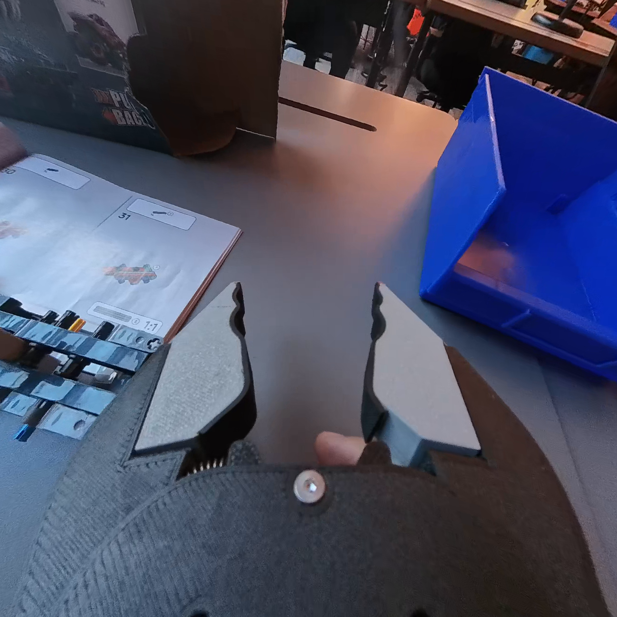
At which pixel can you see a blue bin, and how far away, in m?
(521, 240), 0.312 m

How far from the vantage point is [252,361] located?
0.563 feet

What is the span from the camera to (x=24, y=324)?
10.2 centimetres

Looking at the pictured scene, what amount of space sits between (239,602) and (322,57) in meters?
2.583

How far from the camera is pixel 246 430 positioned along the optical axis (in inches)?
2.93

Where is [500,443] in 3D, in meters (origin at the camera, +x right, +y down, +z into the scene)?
(0.045, 0.032, 0.061)

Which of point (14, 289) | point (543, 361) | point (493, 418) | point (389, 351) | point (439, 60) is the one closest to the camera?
point (493, 418)

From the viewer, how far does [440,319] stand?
22.2 centimetres

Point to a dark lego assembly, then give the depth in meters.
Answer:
(63, 367), 0.094 meters

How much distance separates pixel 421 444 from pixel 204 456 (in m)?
0.053

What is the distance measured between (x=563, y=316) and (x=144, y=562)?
24.4 cm

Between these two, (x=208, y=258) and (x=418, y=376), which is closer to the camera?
(x=418, y=376)

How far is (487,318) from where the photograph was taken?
201 mm

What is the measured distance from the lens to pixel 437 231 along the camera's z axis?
0.242m

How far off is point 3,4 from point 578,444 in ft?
1.697

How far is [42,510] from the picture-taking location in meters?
0.117

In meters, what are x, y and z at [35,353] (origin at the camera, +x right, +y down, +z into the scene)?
(-0.104, 0.017, 0.098)

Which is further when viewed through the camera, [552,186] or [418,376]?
[552,186]

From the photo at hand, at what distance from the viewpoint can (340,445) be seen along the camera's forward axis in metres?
0.148
